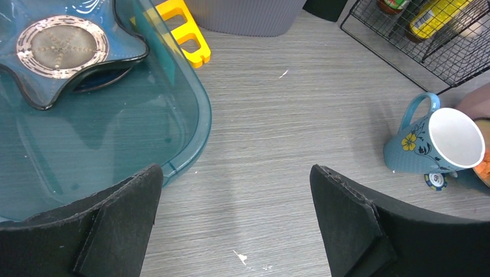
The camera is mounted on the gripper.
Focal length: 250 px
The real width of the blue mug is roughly 114 mm.
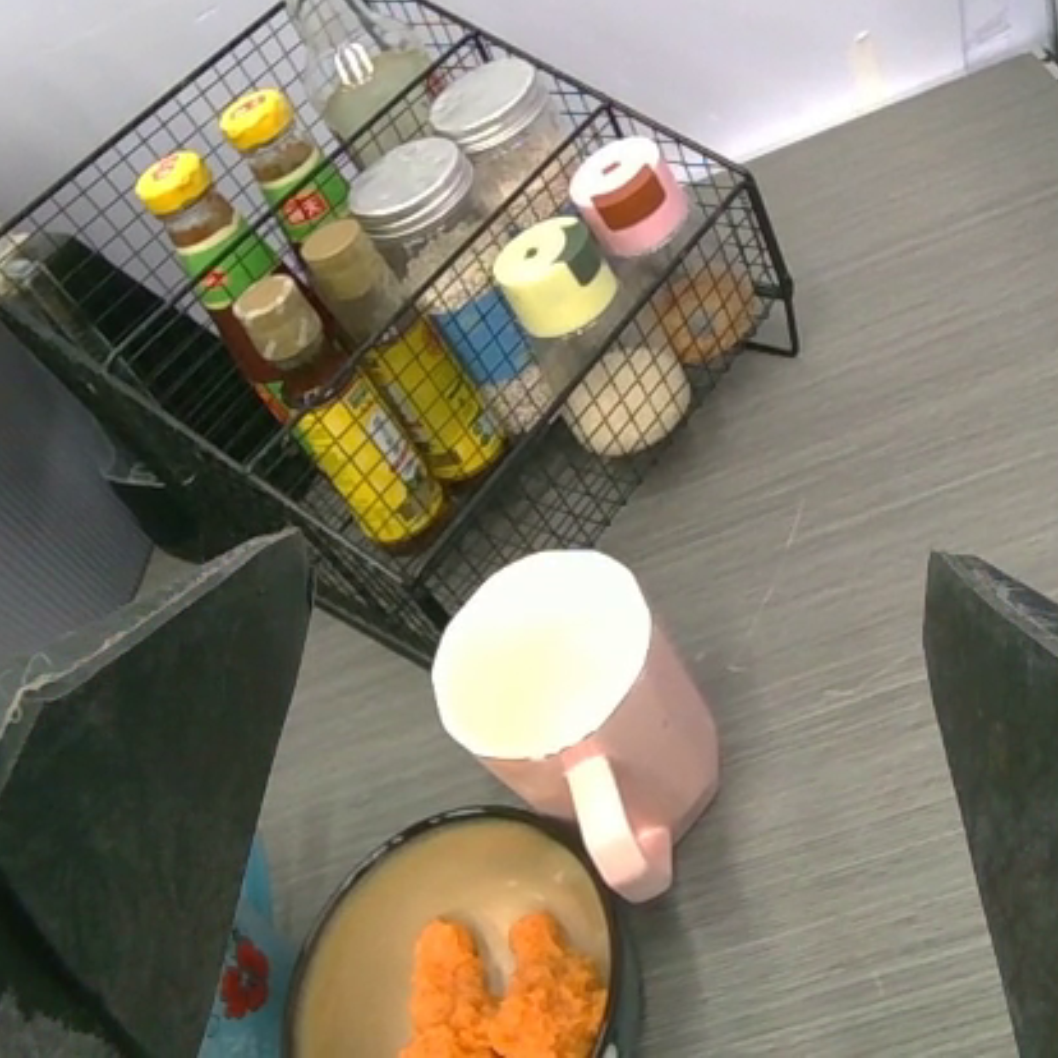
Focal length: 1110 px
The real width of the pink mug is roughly 72 mm.
